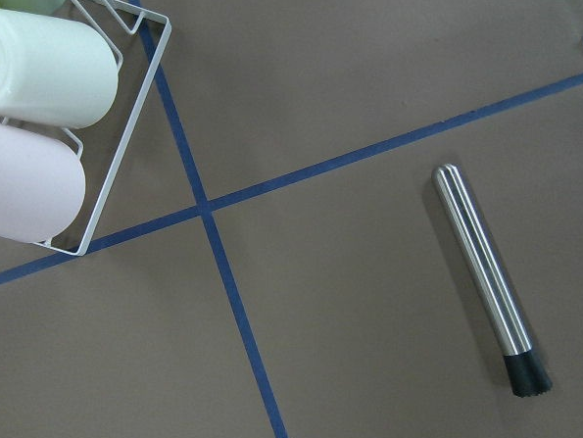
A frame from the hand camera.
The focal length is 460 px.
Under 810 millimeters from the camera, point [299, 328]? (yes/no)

Yes

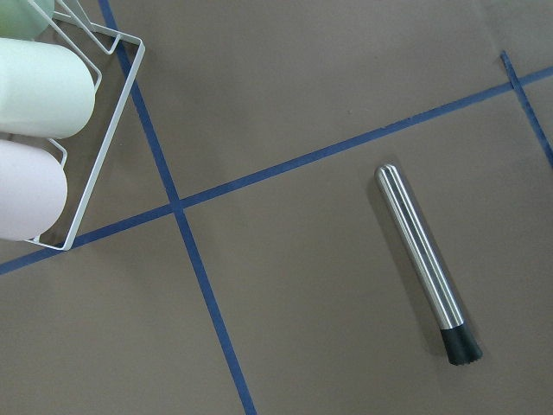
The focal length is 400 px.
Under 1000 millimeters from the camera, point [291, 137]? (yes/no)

Yes

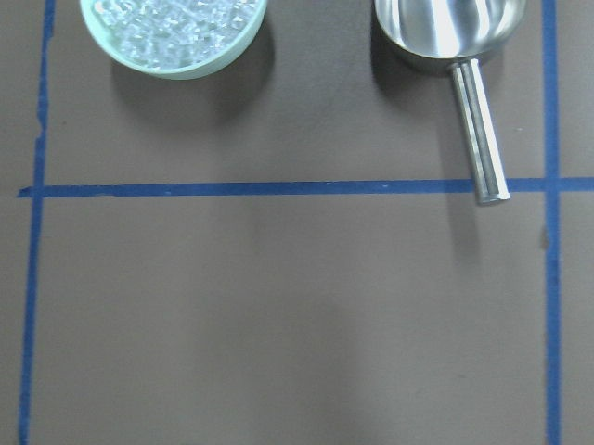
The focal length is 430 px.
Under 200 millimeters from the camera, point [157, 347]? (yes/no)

No

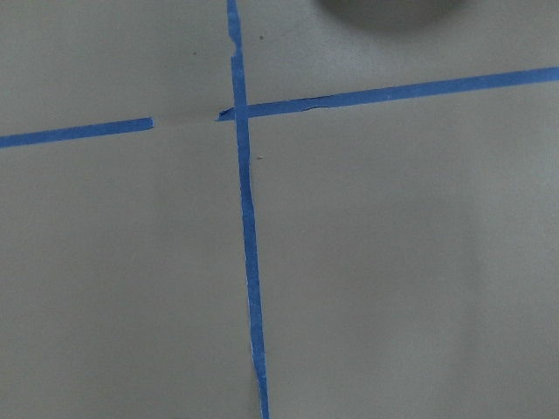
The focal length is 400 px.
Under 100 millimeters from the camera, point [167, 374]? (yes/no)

No

